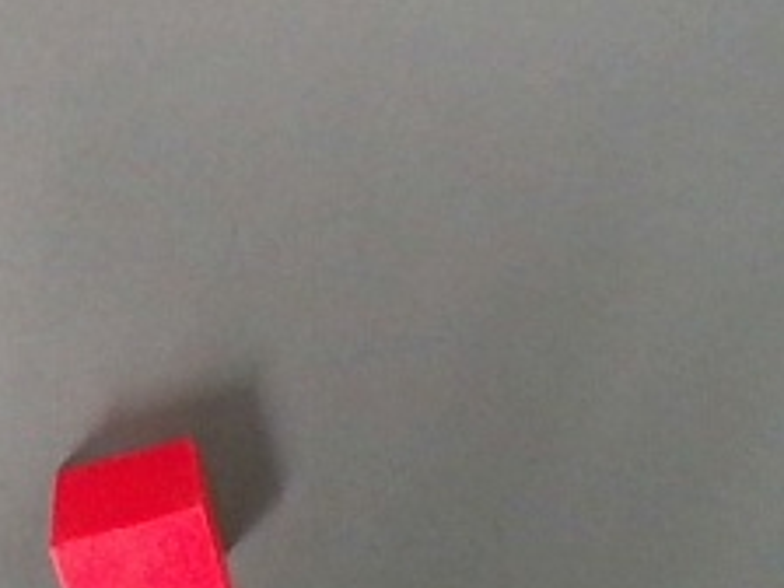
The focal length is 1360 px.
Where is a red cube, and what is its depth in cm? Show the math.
Pixel: (138, 554)
Edge pixels: (62, 577), (217, 537)
Size in the image = sqrt((217 - 62)**2 + (577 - 537)**2) = 160 px
Actual size ~ 3.5 cm
Distance = focal length * actual size / size in the image = 1360 * 3.5 / 160 = 29.8 cm
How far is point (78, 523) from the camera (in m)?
0.298
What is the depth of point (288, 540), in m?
0.336
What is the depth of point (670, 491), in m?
0.342
